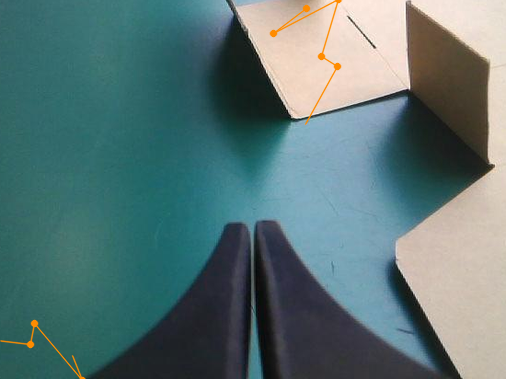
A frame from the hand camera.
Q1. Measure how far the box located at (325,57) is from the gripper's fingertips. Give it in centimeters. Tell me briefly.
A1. The box located at (325,57) is located 33.2 cm from the end effector's fingertips.

